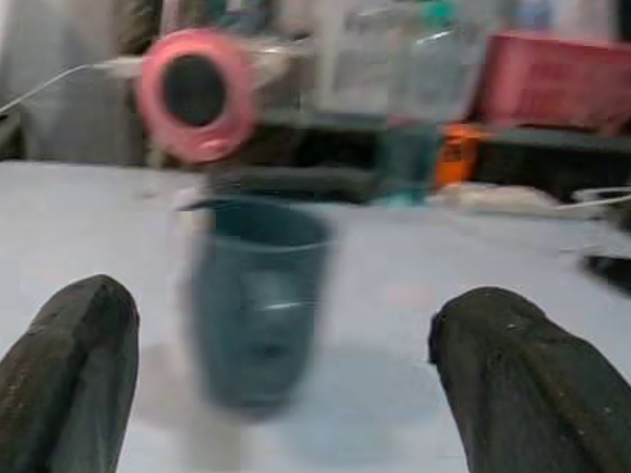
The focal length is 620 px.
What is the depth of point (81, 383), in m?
0.07
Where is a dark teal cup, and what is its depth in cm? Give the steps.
Position in the image: (258, 297)
Endpoints: (191, 296), (316, 319)
Apparent size = sqrt((316 - 191)**2 + (319 - 296)**2) = 127 px
Real size ~ 5.8 cm
Distance from the camera = focal length * real size / apparent size = 620 * 5.8 / 127 = 28.3 cm
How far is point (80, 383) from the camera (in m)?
0.07
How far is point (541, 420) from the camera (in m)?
0.07
